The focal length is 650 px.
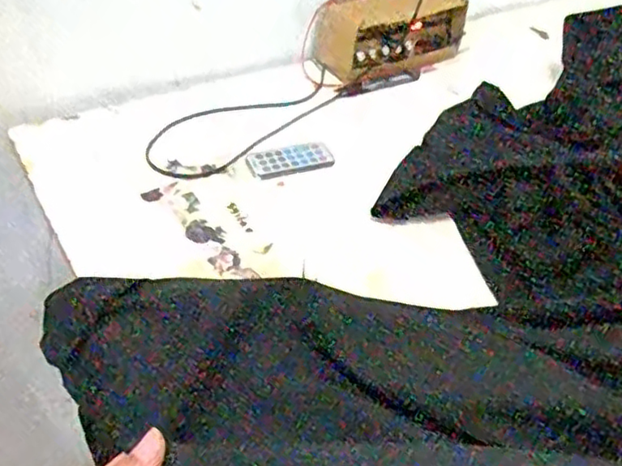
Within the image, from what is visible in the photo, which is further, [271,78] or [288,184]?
[271,78]

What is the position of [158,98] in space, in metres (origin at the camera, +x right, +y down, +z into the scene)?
(-0.170, -0.150, 0.727)

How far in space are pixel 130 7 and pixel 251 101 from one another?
163 millimetres

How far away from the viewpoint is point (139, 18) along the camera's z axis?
26.99 inches

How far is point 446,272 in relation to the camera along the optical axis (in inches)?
22.11

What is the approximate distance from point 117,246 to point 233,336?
16.8 cm

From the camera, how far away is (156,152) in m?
0.657

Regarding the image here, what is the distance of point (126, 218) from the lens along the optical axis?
1.895 ft

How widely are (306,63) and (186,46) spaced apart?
0.144 metres

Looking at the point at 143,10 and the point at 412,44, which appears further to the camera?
the point at 412,44

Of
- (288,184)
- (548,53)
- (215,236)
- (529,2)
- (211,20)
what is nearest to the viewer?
(215,236)

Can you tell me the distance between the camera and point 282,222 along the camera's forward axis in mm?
590

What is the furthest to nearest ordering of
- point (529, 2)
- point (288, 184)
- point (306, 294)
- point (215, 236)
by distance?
point (529, 2)
point (288, 184)
point (215, 236)
point (306, 294)

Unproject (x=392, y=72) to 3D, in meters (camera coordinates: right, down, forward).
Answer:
(0.099, -0.194, 0.790)

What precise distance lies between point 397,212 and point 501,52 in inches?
14.81

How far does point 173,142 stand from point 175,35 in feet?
0.482

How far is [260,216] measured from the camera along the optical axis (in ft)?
1.951

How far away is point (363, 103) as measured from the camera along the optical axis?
75.3 cm

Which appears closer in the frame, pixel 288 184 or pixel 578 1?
pixel 288 184

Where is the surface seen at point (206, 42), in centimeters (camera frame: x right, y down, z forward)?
(-12.4, -22.7, 77.6)

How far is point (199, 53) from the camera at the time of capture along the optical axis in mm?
780

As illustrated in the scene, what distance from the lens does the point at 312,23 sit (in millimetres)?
791

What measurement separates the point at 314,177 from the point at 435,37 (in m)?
0.299
